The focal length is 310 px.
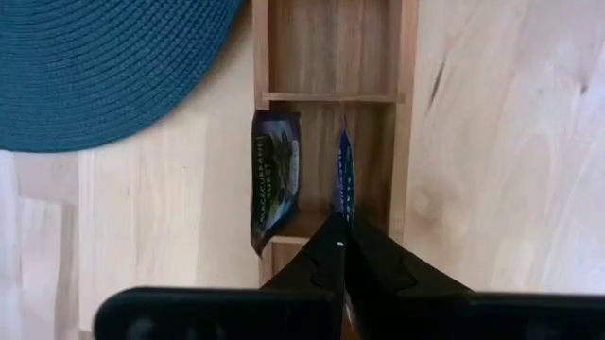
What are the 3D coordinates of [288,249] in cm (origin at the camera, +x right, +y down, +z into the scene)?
(-0.9, 4.1, 16.4)

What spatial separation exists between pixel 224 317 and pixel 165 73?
19.5 cm

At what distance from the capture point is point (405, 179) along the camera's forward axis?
157 millimetres

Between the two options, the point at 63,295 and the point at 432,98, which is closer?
the point at 432,98

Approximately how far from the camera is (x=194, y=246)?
8.58 inches

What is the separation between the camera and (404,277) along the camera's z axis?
0.06 meters

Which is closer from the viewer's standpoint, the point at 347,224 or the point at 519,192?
the point at 347,224

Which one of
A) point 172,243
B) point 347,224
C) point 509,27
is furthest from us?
point 172,243

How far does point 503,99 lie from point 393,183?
0.328ft

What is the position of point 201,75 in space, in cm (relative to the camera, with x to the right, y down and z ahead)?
(-6.6, -6.2, 19.5)

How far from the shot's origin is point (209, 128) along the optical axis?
203 mm

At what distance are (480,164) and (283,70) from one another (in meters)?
0.14

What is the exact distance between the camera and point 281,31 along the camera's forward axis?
184 millimetres

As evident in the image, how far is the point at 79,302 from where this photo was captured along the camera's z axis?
229mm

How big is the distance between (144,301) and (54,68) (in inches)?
9.26

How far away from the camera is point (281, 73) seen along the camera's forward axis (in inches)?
7.37

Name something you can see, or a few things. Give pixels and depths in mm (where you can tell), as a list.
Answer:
- wooden tray (406, 142): 153 mm
- dark sachet (342, 179)

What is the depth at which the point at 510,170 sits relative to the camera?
7.78 inches
